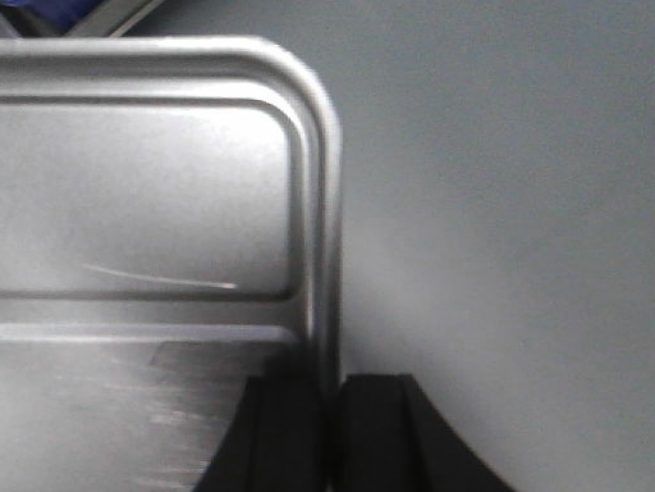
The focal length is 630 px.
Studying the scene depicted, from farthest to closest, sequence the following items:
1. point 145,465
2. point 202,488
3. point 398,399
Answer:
point 145,465 → point 398,399 → point 202,488

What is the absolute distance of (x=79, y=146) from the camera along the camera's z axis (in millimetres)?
118

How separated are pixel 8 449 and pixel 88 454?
1.7cm

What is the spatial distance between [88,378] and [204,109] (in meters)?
0.06

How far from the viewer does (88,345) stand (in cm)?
12.6

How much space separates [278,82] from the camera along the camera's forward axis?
111 mm

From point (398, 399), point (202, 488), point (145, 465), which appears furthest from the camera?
point (145, 465)

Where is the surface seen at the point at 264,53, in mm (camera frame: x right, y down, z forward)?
(-11, -33, 107)

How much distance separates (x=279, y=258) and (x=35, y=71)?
0.05 m

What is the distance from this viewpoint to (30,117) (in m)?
0.12

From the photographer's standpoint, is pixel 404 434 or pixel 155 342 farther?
pixel 155 342

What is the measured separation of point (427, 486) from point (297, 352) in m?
0.05

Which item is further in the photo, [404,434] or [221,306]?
[221,306]

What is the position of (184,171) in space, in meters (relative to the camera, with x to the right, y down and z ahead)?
(-0.027, -0.014, 0.119)

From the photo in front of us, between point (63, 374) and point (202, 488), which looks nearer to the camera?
point (202, 488)

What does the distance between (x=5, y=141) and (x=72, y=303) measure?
3.3cm

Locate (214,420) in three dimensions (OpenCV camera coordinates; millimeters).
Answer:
(-23, 35, 128)

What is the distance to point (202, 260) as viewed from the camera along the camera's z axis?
0.12 meters

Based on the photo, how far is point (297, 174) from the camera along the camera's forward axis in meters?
0.12

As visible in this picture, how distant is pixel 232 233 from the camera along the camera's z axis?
0.396 feet

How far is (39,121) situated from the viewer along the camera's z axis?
0.12m

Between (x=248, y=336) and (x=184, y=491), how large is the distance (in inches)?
1.40

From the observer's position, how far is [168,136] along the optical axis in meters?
0.12
